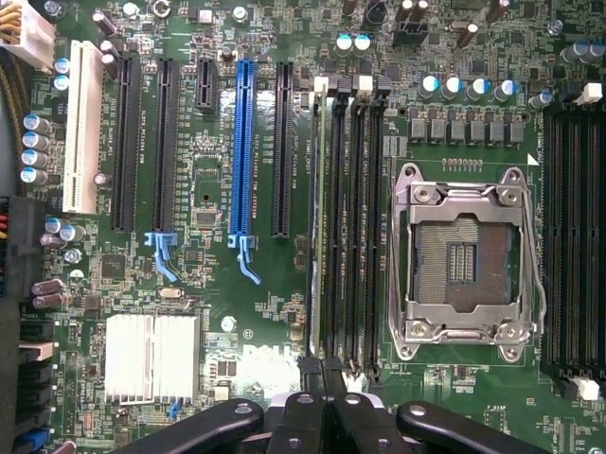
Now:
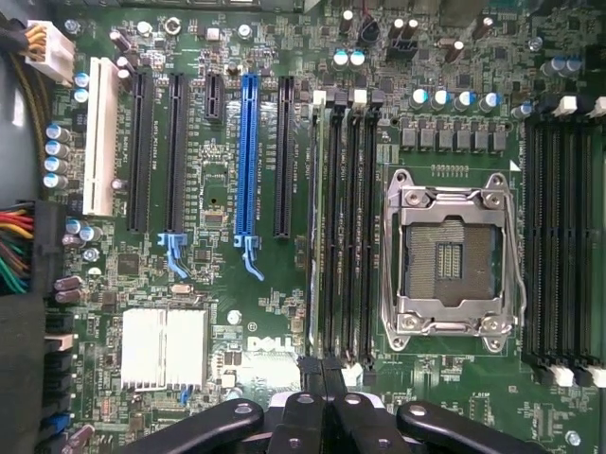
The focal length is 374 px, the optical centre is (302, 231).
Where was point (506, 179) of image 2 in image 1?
[523, 174]
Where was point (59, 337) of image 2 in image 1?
[37, 345]
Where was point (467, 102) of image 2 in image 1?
[481, 90]
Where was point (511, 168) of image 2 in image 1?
[529, 162]
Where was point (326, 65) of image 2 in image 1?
[328, 51]
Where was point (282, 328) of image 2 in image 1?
[281, 336]
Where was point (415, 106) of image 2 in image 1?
[424, 95]
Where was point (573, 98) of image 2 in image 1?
[598, 85]
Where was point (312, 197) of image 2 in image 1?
[313, 193]
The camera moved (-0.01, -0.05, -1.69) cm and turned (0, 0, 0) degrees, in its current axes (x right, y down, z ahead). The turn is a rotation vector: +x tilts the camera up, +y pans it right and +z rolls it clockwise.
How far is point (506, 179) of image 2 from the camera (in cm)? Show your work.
In image 1: (523, 174)
Lens distortion: small
Without the rotation = (523, 174) rotated by (0, 0, 0) degrees = (523, 174)
Parallax in x = 523 − 506 = 17 px
Pixels from centre = 523 − 302 = 221 px
Depth = (focal length × move right − pixels from centre × move ahead) / parallax = (374 × (-0.01) − 221 × (-1.69)) / 17 = (-3.74 − (-373.49)) / 17 = 369.75 / 17 = 21.8 cm
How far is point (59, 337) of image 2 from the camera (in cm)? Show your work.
In image 1: (37, 345)
Lens distortion: small
Without the rotation = (37, 345) rotated by (0, 0, 0) degrees = (37, 345)
Parallax in x = 37 − 59 = -22 px
Pixels from centre = 37 − 302 = -265 px
Depth = (focal length × move right − pixels from centre × move ahead) / parallax = (374 × (-0.01) − (-265) × (-1.69)) / (-22) = (-3.74 − 447.85) / (-22) = -451.59 / (-22) = 20.5 cm
